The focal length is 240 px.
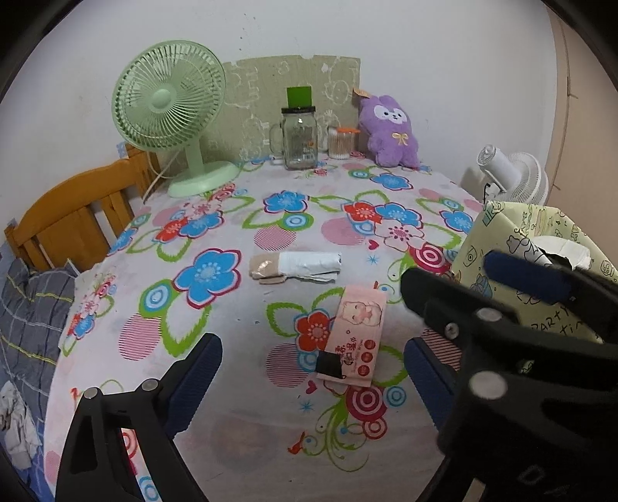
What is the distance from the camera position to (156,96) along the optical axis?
240 mm

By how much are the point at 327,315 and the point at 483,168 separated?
2.425 ft

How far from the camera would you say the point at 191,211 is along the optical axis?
369 millimetres

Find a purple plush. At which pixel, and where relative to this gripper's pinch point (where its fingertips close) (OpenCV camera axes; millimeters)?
[390,131], offset (184, -358, 335)

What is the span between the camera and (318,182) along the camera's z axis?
428 mm

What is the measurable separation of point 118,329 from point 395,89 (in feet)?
2.570

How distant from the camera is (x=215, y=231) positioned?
0.316m

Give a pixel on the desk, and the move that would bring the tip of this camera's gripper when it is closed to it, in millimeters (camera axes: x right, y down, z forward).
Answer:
(216, 324), offset (-86, 15, 69)

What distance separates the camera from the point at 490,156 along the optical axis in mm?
516

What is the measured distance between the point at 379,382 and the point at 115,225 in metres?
0.801

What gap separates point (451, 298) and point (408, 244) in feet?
0.739

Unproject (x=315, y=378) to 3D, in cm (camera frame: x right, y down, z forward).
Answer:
(0.3, 8.0, 16.3)

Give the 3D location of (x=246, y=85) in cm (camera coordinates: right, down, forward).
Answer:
(-16.0, -45.2, 43.7)

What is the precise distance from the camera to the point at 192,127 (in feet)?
1.053

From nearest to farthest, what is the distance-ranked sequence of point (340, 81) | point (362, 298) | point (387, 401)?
point (387, 401) → point (362, 298) → point (340, 81)

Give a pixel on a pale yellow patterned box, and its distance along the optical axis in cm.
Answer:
(514, 232), 13.1 cm

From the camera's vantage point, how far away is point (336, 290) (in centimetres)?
22.7

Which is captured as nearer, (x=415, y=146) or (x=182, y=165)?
(x=415, y=146)

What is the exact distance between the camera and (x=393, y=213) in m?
0.335

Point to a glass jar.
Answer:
(299, 143)

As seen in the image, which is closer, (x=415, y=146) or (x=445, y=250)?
(x=445, y=250)

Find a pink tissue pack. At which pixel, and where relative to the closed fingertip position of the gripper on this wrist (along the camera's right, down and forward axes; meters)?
(353, 340), offset (0.033, 0.019, 0.044)

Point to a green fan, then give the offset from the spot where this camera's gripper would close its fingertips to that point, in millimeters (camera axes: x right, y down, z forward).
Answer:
[170, 104], offset (-228, -302, 133)
